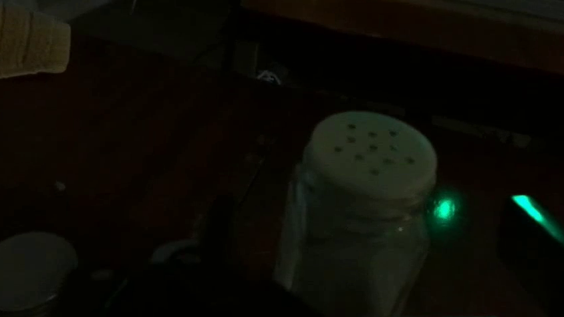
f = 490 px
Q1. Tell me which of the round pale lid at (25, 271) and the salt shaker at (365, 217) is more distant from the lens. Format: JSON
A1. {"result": "round pale lid"}

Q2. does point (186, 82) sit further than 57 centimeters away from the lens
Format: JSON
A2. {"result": false}

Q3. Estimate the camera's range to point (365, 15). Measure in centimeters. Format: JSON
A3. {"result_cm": 36.0}

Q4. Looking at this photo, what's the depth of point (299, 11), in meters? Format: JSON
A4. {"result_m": 0.370}

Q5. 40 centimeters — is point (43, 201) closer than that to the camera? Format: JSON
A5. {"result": true}

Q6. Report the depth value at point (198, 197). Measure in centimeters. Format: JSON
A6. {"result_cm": 27.7}

